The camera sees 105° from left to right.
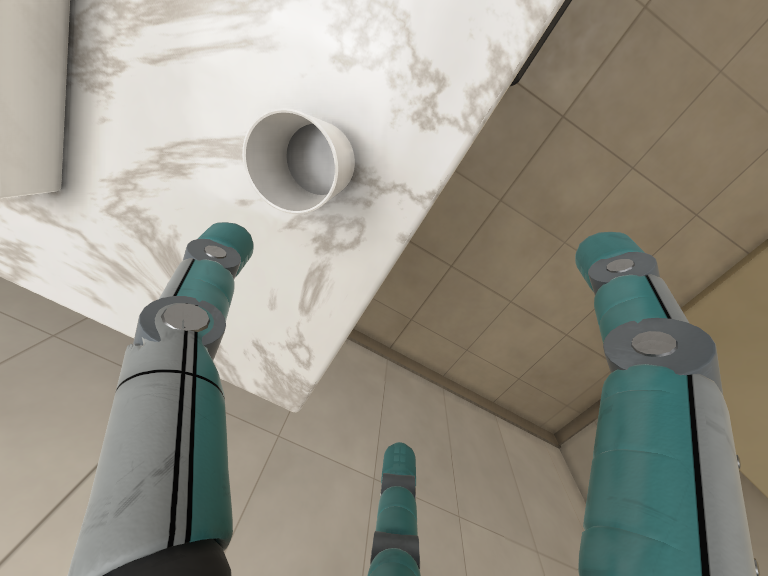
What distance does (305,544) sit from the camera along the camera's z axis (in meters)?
0.648

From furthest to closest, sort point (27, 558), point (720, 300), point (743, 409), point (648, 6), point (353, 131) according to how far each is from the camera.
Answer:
point (720, 300), point (743, 409), point (648, 6), point (27, 558), point (353, 131)

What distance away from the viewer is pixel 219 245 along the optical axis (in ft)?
0.332

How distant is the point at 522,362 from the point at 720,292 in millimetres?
736

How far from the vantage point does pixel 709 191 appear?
98.7 cm

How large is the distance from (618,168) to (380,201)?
1091 mm

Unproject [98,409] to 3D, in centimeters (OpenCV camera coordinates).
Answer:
(-63.1, 26.8, 64.8)

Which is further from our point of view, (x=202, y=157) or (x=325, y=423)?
(x=325, y=423)

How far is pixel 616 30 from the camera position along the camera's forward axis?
0.834 meters

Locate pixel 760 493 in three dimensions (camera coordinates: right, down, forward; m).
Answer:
(1.100, 0.601, 0.857)

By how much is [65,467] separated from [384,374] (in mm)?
910

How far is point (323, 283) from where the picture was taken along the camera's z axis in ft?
1.116

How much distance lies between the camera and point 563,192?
3.370 ft

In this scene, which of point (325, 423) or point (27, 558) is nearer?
point (27, 558)

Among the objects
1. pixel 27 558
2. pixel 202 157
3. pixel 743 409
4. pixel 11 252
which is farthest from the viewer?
pixel 743 409

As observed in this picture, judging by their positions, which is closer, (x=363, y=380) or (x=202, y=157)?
(x=202, y=157)

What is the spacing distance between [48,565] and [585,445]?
1749 mm

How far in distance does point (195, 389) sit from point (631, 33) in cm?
130.5

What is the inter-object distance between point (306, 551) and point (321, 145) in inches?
31.67

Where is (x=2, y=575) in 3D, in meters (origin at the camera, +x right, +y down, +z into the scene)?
(-0.566, 0.426, 0.435)

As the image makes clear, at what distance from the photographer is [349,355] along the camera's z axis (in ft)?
3.986

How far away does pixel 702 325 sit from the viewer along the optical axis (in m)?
1.079

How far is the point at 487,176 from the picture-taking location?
3.368 feet
